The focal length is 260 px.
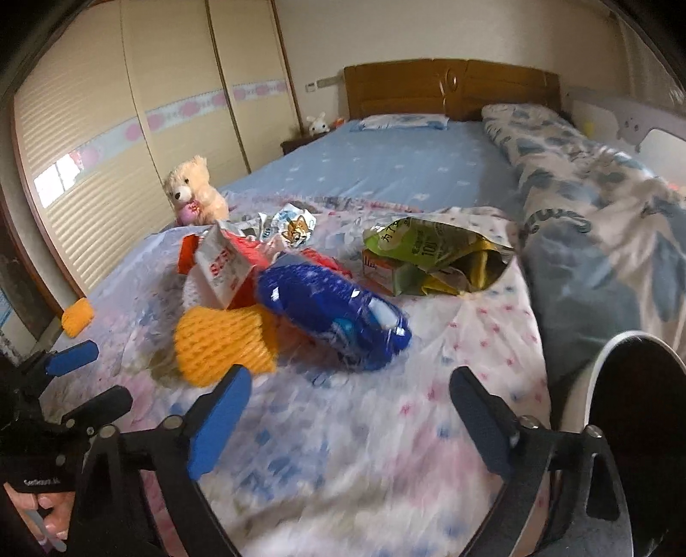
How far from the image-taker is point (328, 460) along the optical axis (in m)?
0.139

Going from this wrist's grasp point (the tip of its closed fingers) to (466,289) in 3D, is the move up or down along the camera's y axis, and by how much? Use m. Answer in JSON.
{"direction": "up", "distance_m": 0.039}

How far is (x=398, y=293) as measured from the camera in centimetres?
23.9

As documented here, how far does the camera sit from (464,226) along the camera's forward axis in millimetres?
311

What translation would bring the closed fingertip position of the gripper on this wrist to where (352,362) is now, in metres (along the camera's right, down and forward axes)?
(0.001, 0.011, 0.050)

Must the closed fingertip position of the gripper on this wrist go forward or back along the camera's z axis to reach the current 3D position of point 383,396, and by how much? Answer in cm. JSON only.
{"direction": "forward", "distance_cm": 3.9}

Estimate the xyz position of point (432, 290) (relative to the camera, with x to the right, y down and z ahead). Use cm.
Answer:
(7.7, -0.3, 23.5)

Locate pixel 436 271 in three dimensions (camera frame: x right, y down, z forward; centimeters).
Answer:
(6.8, -1.8, 19.7)

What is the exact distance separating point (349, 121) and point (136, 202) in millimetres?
1787

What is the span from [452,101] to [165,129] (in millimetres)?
2004

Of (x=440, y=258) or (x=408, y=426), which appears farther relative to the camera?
(x=440, y=258)

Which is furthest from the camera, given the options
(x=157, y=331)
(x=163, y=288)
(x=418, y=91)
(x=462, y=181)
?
(x=418, y=91)

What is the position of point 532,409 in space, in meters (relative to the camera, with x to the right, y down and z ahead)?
(0.122, 0.077, 0.132)

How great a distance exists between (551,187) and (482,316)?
363 millimetres

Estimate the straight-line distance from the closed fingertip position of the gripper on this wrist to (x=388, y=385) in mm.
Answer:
58

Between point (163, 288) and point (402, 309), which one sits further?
point (163, 288)

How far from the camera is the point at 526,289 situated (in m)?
0.224

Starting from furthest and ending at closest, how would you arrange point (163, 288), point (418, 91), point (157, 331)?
point (418, 91), point (163, 288), point (157, 331)

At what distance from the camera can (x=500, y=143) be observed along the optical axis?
877 mm

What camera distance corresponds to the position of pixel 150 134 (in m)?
1.004

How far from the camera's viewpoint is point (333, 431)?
0.155m

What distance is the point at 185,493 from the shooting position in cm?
4.1

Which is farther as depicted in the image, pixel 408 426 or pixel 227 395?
pixel 408 426

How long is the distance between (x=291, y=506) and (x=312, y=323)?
0.120 metres

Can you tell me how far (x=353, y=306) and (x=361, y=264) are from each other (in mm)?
130

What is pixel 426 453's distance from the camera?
0.431 ft

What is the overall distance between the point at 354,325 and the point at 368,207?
0.442m
